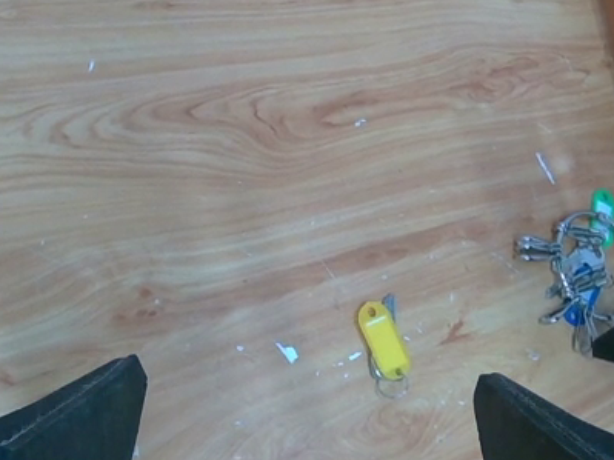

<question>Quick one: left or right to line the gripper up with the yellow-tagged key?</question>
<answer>right</answer>
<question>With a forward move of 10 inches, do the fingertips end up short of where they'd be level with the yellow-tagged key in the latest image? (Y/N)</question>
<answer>N</answer>
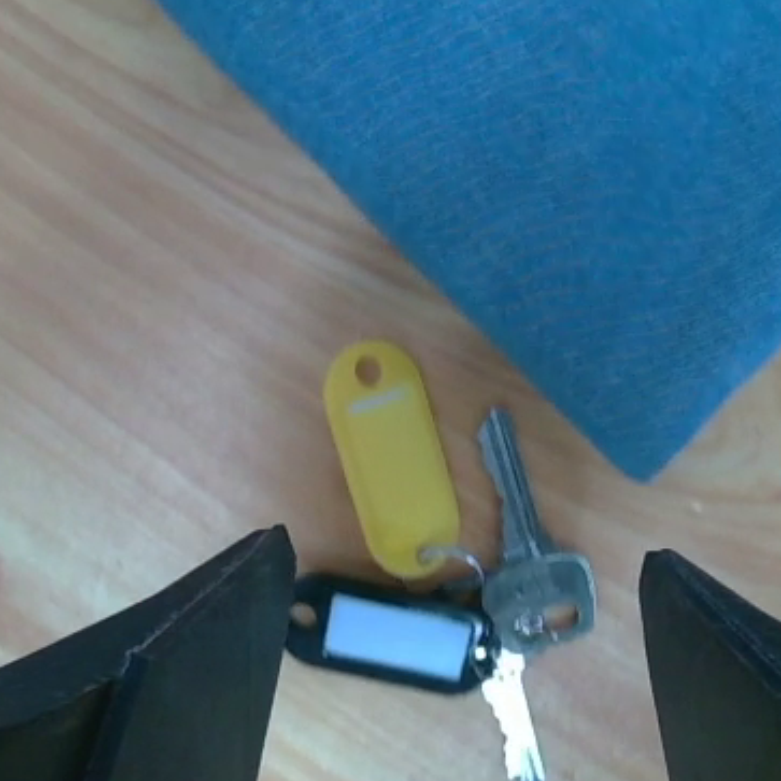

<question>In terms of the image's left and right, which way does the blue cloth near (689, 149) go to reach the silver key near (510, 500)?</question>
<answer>left</answer>
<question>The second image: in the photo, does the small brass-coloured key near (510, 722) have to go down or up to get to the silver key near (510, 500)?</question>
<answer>up</answer>
